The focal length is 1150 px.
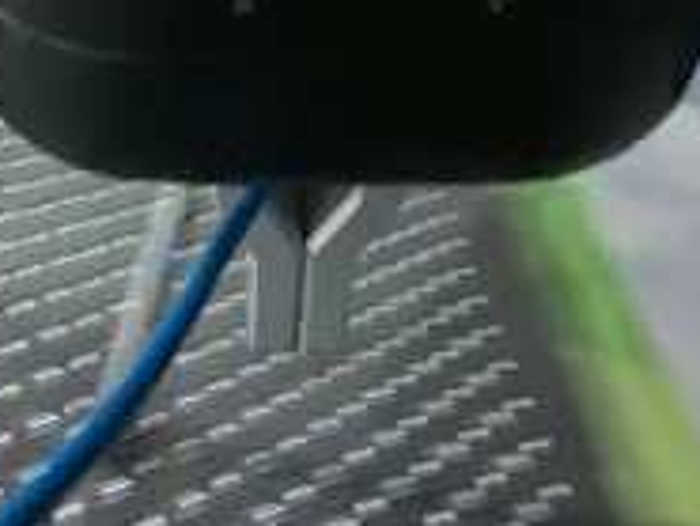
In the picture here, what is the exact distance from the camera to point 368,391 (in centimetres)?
35.1

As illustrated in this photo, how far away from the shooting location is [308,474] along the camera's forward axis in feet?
1.012

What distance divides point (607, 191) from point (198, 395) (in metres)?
0.305

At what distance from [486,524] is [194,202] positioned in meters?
0.166

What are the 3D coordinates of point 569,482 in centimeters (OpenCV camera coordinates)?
(6.3, 6.4, 34.6)

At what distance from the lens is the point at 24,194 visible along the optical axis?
0.381 meters

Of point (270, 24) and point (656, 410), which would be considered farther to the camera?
point (656, 410)

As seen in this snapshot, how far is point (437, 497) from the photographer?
0.319 m

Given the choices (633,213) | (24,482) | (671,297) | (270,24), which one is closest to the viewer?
(270,24)

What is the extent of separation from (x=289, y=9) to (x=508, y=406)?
0.971 feet

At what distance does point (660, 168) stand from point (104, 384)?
40.1 centimetres

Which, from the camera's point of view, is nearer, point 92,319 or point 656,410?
point 92,319

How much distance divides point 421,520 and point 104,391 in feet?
0.301

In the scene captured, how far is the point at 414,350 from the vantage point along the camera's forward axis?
1.251 feet

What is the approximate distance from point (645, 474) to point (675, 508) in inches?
0.57

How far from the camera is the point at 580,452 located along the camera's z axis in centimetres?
36.3

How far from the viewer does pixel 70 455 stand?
0.282 metres

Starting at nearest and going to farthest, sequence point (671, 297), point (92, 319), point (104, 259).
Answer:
point (92, 319), point (104, 259), point (671, 297)

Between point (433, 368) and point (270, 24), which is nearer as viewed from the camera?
point (270, 24)

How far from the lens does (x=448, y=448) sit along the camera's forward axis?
34.2 centimetres

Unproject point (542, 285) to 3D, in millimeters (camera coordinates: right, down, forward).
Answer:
(73, 9, 453)

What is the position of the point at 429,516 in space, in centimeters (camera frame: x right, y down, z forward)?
(2.1, 6.8, 31.1)

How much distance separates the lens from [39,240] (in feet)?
1.194
